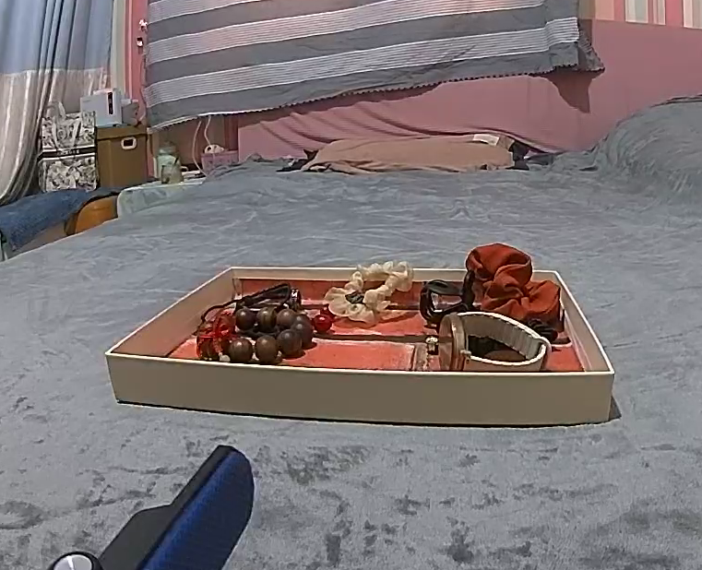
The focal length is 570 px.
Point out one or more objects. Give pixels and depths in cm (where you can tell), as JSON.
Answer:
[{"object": "cream scrunchie", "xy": [371, 287], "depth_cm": 55.2}, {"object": "dark wooden bead bracelet", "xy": [272, 335]}, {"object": "pale strap", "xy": [493, 346]}, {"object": "rust-red scrunchie", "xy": [508, 279], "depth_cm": 47.1}, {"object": "shallow cream tray", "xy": [351, 397], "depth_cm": 33.6}]

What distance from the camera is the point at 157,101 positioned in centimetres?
221.5

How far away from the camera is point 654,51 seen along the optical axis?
5.727 feet

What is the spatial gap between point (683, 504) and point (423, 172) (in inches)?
58.88

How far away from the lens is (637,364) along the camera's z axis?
0.37 m

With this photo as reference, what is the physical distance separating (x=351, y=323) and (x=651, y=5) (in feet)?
6.67

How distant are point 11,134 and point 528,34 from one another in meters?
2.02

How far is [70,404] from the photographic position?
378 millimetres

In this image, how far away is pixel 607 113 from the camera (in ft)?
5.96

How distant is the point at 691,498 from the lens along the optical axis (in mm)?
225

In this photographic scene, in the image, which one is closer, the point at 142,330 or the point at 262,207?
the point at 142,330

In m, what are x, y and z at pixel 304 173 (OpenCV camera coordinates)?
(-0.144, -0.329, 1.687)

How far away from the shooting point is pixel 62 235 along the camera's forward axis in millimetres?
2039

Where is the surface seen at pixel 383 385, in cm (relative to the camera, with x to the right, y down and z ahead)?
(1.8, 5.8, 32.9)

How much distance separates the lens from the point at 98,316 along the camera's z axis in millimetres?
576

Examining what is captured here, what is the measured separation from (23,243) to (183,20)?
106.0 cm

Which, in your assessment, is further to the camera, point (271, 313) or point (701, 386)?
point (271, 313)

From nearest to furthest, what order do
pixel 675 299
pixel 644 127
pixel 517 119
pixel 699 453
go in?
pixel 699 453, pixel 675 299, pixel 644 127, pixel 517 119
